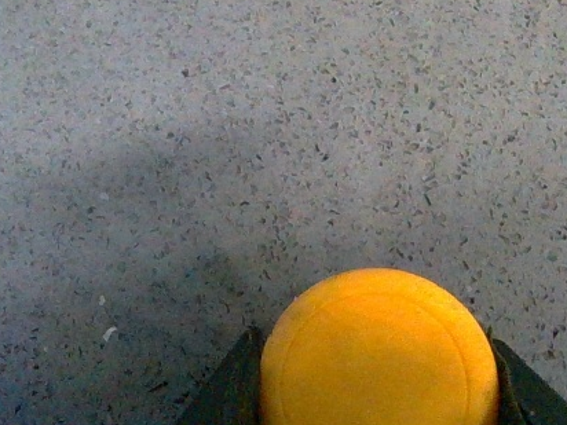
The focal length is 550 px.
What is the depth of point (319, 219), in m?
0.167
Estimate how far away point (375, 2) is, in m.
0.210
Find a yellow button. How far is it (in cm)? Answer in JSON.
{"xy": [380, 378], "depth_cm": 8.2}
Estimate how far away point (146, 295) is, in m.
0.163
